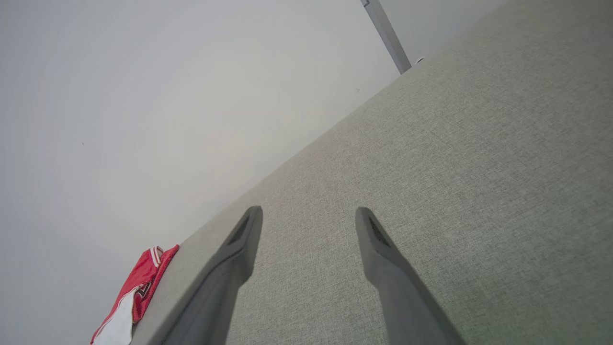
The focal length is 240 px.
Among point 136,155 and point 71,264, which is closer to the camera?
point 136,155

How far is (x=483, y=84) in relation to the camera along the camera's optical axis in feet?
0.76

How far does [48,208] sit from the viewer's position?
2.445 feet

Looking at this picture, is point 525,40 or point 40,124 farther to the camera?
point 40,124

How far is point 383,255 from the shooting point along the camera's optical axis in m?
0.08

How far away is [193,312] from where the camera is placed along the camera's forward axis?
0.06 meters

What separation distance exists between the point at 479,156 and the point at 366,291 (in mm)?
137

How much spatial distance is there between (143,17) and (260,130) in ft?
1.11

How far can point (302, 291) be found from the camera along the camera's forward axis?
0.708 feet

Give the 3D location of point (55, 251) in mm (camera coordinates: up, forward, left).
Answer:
(-299, 850, 933)

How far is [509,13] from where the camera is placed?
295 mm

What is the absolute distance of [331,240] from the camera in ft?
0.75

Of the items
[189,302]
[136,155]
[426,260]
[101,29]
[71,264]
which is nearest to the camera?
[189,302]

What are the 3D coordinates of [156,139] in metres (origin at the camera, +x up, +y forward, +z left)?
(0.085, 0.628, 0.392)

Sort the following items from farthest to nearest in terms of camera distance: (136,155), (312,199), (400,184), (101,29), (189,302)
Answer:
(136,155), (101,29), (312,199), (400,184), (189,302)

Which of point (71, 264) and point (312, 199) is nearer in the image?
point (312, 199)

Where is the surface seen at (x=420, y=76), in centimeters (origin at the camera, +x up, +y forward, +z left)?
(13.2, 32.4, -16.1)

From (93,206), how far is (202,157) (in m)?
0.43

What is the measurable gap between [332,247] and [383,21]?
0.50m

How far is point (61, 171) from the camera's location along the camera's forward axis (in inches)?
26.59

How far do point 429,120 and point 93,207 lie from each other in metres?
0.96

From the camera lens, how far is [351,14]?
1.593 ft

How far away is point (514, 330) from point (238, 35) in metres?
0.59
